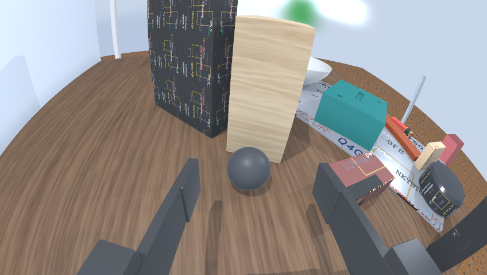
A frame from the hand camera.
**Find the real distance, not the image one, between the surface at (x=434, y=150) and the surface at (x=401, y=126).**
136 millimeters

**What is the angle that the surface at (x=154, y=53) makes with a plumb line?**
0 degrees

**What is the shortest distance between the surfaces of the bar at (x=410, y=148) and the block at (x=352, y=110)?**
23 millimeters

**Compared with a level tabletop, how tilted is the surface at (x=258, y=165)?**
38 degrees

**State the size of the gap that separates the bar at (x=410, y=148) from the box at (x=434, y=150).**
4 millimeters

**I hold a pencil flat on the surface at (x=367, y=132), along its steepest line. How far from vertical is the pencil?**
0 degrees

